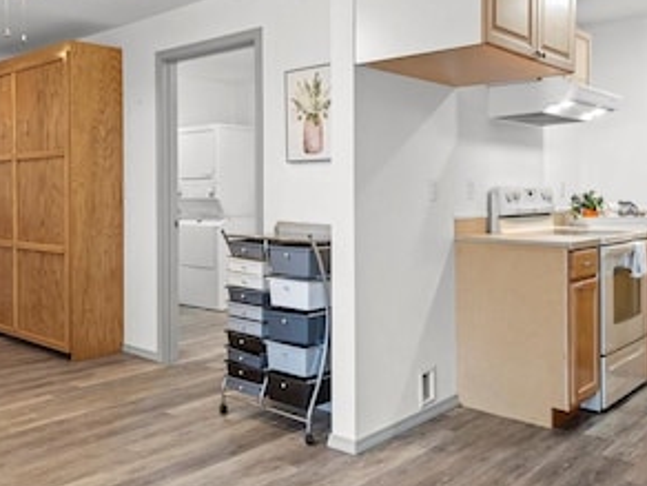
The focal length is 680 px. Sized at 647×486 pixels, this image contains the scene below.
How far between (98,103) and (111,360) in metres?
1.86

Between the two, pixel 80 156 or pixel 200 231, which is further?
pixel 200 231

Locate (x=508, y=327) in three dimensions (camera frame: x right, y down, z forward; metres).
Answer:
(0.96, 0.43, 3.66)

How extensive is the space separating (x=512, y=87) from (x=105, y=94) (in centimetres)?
288

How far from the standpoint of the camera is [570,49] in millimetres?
3402

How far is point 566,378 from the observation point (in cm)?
346

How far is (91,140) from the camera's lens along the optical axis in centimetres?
487

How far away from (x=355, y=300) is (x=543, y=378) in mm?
1092

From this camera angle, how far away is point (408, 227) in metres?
3.51

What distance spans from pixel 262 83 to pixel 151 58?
3.98ft

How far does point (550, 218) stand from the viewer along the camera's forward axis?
4700 millimetres

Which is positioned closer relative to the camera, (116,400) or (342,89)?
(342,89)

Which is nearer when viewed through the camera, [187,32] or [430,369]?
[430,369]

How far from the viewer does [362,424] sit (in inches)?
128

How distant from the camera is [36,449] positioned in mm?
3216

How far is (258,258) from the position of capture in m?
3.62

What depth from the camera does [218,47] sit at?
14.2 ft

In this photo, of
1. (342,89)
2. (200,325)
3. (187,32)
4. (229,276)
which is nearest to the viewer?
(342,89)

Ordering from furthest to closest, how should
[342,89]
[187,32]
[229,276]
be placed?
[187,32], [229,276], [342,89]

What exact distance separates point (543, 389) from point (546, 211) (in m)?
1.48

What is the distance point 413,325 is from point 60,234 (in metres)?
2.77

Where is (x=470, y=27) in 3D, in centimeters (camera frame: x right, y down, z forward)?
(60, -88, 276)

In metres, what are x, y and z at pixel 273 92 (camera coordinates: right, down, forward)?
(-0.30, -0.88, 3.93)
